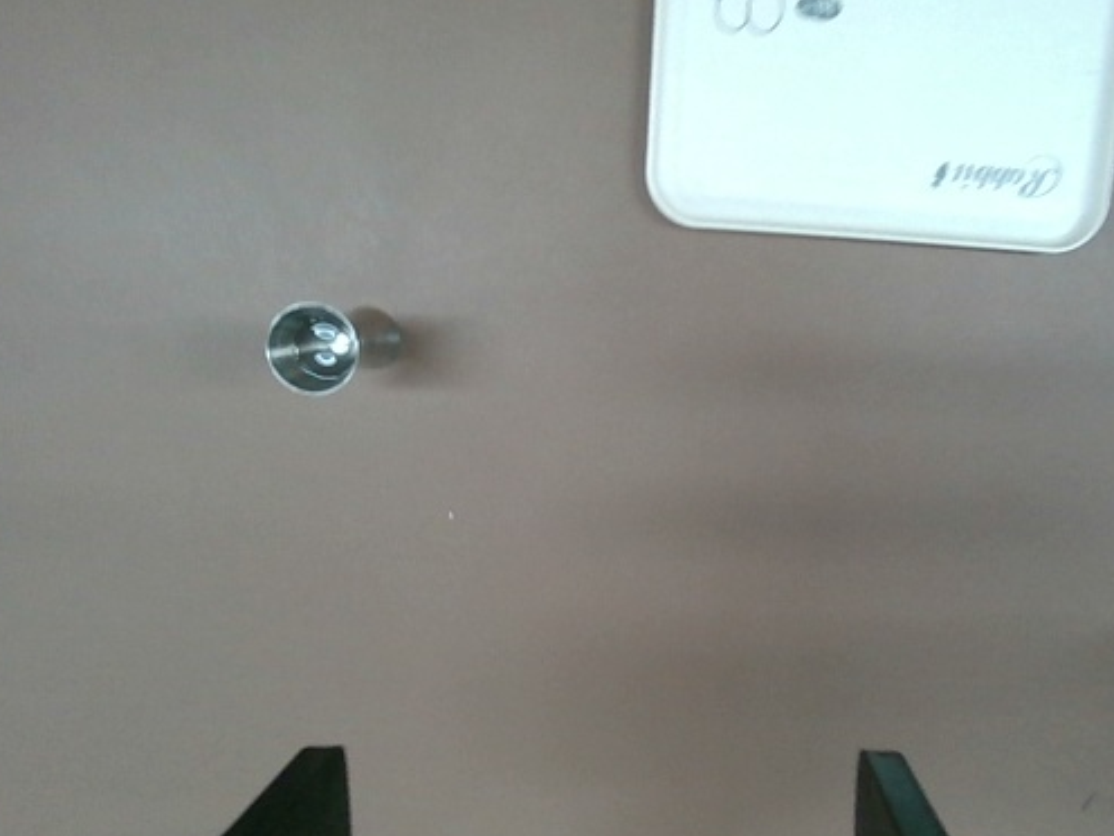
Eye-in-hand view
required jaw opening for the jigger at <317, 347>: 43 mm
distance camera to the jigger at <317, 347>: 459 mm
